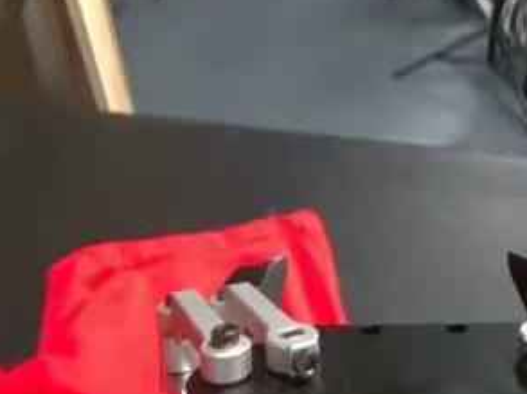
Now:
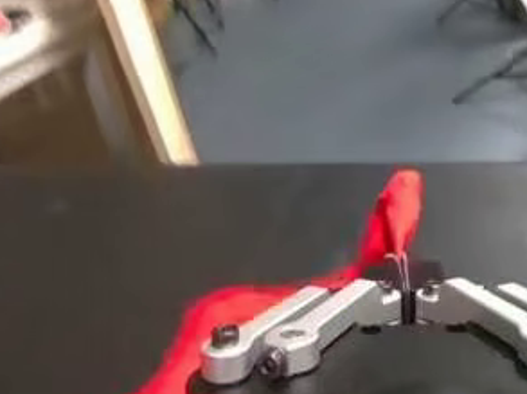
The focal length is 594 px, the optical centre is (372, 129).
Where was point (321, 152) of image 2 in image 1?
[256, 111]
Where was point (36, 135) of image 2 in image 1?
out of view
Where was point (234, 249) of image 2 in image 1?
[172, 198]
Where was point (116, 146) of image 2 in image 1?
[48, 83]
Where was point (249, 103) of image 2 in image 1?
[188, 53]
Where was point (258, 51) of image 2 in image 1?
[202, 0]
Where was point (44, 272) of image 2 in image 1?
out of view
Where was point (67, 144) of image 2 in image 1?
out of view
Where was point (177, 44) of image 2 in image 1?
out of view
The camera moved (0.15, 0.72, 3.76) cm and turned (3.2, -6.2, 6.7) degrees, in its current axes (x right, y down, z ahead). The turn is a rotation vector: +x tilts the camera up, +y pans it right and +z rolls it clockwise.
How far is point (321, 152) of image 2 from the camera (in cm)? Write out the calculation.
In image 1: (256, 111)
Lens distortion: small
Corrected for the turn = (256, 111) rotated by (-3.2, 6.2, -6.7) degrees = (322, 154)
Shift in y = 154 − 152 = 2 px, too small to triangulate
Depth by eye ≈ 215.3 cm
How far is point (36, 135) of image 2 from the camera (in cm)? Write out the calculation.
In image 1: out of view, so can't triangulate
Depth by eye ≈ 116.2 cm
